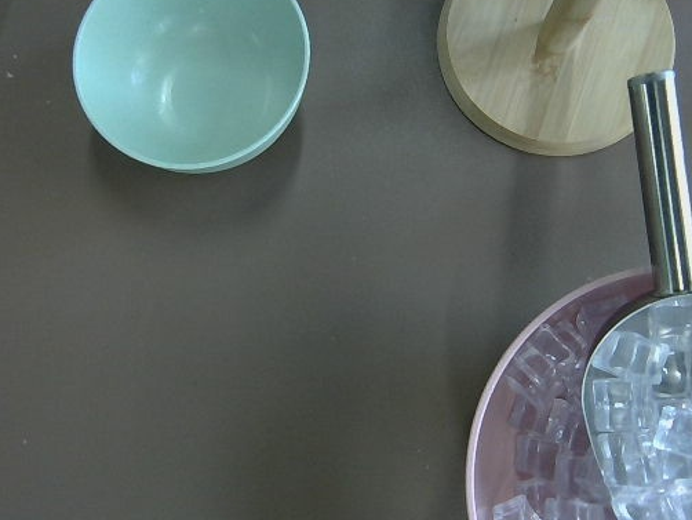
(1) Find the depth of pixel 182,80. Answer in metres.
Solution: 0.412 metres
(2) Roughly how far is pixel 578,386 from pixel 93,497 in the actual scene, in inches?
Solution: 11.2 inches
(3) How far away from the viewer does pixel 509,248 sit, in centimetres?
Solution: 39.6 centimetres
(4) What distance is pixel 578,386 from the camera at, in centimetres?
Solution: 32.7 centimetres
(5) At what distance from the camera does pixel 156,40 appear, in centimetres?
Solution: 40.4 centimetres
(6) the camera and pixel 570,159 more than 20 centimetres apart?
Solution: yes
